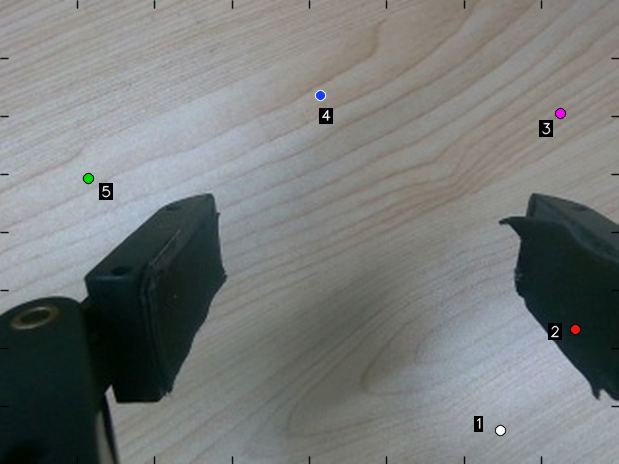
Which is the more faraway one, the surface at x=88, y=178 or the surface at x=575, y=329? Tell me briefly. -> The surface at x=88, y=178 is farther.
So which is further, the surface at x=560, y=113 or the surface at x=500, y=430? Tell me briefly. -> The farther one is the surface at x=560, y=113.
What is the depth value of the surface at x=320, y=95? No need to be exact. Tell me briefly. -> The surface at x=320, y=95 sits about 17 centimeters away.
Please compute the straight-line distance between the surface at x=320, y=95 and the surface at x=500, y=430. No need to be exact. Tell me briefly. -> About 14 centimeters apart.
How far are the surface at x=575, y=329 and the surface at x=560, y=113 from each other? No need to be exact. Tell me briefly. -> approx 12 centimeters
